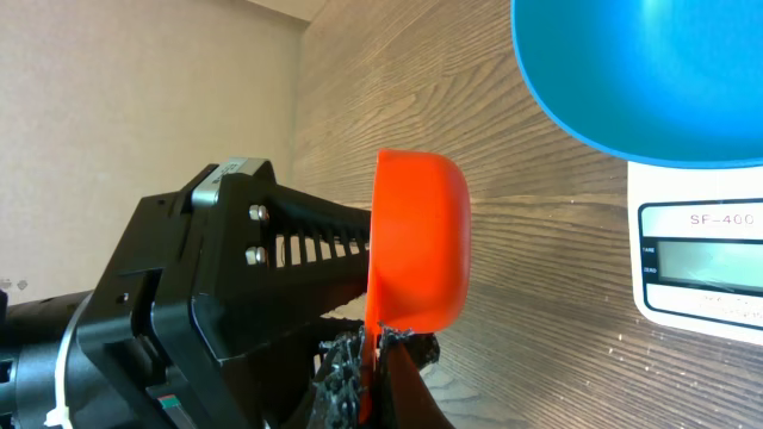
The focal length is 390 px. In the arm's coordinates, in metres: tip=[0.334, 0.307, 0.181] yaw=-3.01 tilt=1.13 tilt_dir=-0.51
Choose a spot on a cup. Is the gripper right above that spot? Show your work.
Cup: at (416, 243)
Where the gripper would land: (696, 316)
Gap right in the image ~ 0.005 m (measured parallel to the ground, though from here the point appears left of the landing spot)
Gap up in the image ~ 0.027 m
Image right, in the arm's axes = (cos(yaw), sin(yaw)) = (cos(-3.01), sin(-3.01)) = (-0.991, -0.131)
Image up, in the arm's axes = (-sin(yaw), cos(yaw)) = (0.131, -0.991)
Move = gap right * image right + gap up * image up = 0.005 * (-0.991, -0.131) + 0.027 * (0.131, -0.991) = (-0.001, -0.027) m
Target = tip + move = (0.334, 0.307) + (-0.001, -0.027) = (0.333, 0.280) m
Length of the move = sqrt((-0.001)**2 + (-0.027)**2) = 0.027 m
Lined up (within 0.02 m)? 0.027 >= 0.02, so no
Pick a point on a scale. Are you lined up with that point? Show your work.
Scale: at (699, 257)
Where the gripper would land: (696, 316)
Gap right in the image ~ 0.005 m
Gap up in the image ~ 0.027 m
Image right, in the arm's axes = (cos(yaw), sin(yaw)) = (cos(-3.01), sin(-3.01)) = (-0.991, -0.131)
Image up, in the arm's axes = (-sin(yaw), cos(yaw)) = (0.131, -0.991)
Move = gap right * image right + gap up * image up = 0.005 * (-0.991, -0.131) + 0.027 * (0.131, -0.991) = (-0.001, -0.027) m
Target = tip + move = (0.334, 0.307) + (-0.001, -0.027) = (0.333, 0.280) m
Length of the move = sqrt((-0.001)**2 + (-0.027)**2) = 0.027 m
Lined up (within 0.02 m)? 0.027 >= 0.02, so no
